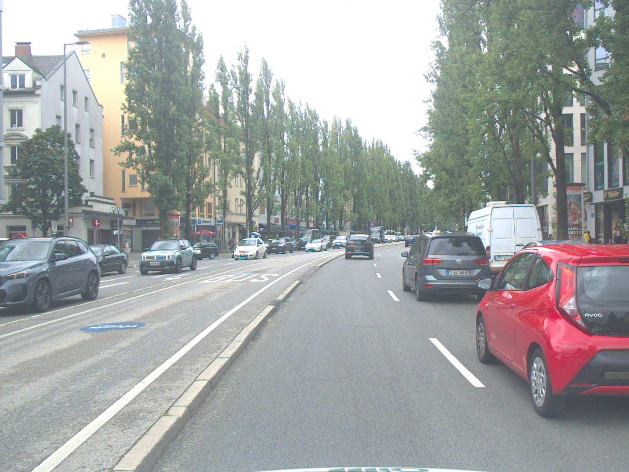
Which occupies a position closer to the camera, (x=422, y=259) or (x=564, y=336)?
(x=564, y=336)

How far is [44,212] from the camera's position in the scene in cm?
6007

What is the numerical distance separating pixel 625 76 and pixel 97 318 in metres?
12.9

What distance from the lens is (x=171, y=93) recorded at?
59.8m

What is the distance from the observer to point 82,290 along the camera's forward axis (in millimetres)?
16430

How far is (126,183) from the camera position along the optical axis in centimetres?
7539

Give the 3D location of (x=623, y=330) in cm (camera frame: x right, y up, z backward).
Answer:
(241, -70, -485)

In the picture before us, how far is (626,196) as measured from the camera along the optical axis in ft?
69.1

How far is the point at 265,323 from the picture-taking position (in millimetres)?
10970

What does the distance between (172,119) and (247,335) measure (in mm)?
52659

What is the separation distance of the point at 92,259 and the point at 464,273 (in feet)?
31.7

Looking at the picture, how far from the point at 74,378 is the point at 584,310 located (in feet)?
15.9

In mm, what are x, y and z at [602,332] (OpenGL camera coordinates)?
(2271, -725, -4918)

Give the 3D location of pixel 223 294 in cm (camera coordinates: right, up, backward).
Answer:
(-226, -137, -1585)

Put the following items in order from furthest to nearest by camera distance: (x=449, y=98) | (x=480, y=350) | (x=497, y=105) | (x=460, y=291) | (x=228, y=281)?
(x=449, y=98) → (x=497, y=105) → (x=228, y=281) → (x=460, y=291) → (x=480, y=350)

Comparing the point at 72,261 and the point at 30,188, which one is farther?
the point at 30,188

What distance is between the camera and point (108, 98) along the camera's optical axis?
249 feet

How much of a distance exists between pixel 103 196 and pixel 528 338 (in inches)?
2855

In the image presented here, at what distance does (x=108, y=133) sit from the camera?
76.0 meters

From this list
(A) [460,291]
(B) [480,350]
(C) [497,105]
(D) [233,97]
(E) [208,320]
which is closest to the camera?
(B) [480,350]

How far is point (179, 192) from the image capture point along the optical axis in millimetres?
59835

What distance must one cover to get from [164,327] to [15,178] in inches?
2232

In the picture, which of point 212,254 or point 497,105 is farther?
point 212,254
